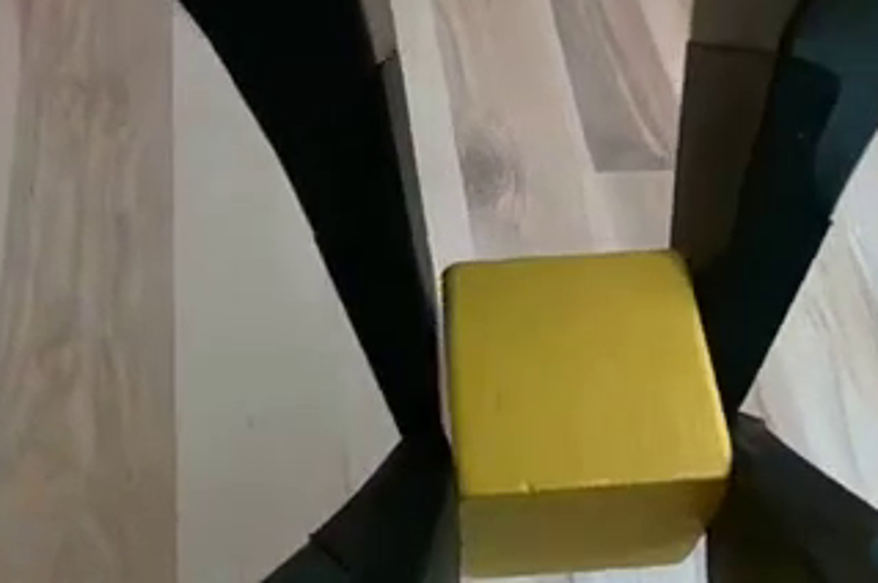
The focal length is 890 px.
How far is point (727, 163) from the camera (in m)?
0.104
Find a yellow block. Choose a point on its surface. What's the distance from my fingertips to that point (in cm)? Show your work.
Where the fingertips would meet: at (550, 468), depth ≈ 10.9 cm
Yellow block: at (590, 422), depth ≈ 9.7 cm
Ahead = object depth - fingertip depth = 9.7 - 10.9 = -1.2 cm
Right of the fingertips ≈ 0.3 cm
Down from the fingertips ≈ -0.7 cm
Total distance = √(ahead² + right² + down²) = √((-1.2)² + 0.3² + (-0.7)²) = 1.4 cm
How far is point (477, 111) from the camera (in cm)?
29.6
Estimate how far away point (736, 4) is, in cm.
10.7
